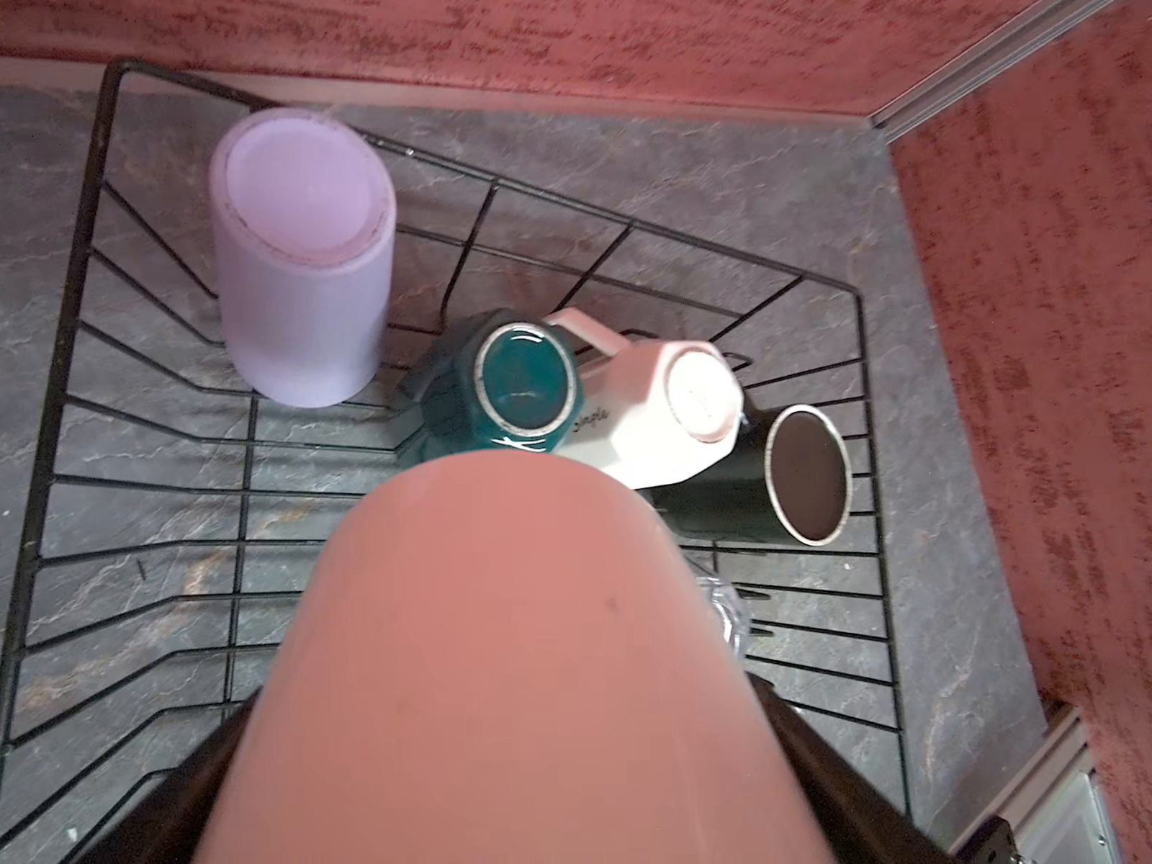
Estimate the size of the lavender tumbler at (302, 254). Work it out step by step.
Real size ≈ 12.7 cm
Edge pixels: (302, 110), (302, 406)
Size in the image = 406 − 110 = 296 px
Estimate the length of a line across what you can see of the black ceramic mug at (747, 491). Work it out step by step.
Real size ≈ 7.6 cm
Edge pixels: (744, 541), (753, 412)
Size in the image = √((753 − 744)² + (541 − 412)²) = 129 px
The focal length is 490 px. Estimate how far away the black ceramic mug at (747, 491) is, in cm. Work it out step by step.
Distance from the camera = focal length × real size ÷ size in the image = 490 × 7.6 ÷ 129 = 28.9 cm
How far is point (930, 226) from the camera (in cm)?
63.7
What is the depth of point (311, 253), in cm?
16.7
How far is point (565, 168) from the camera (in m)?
0.41
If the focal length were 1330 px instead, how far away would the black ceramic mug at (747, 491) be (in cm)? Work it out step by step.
Distance from the camera = focal length × real size ÷ size in the image = 1330 × 7.6 ÷ 129 = 78.4 cm
